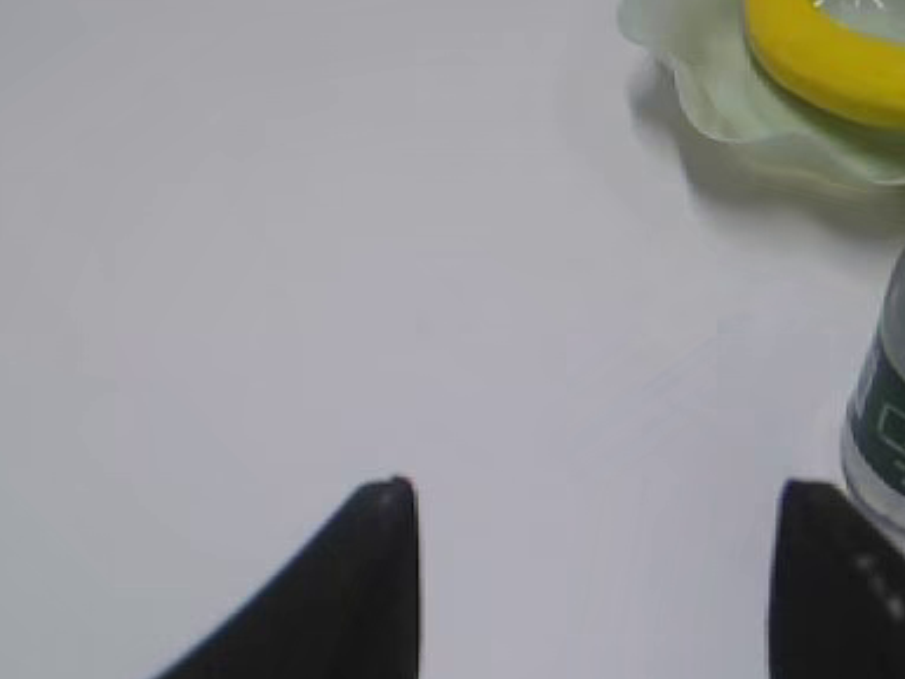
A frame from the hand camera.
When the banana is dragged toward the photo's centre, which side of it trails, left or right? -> right
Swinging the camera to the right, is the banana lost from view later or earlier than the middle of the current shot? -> later
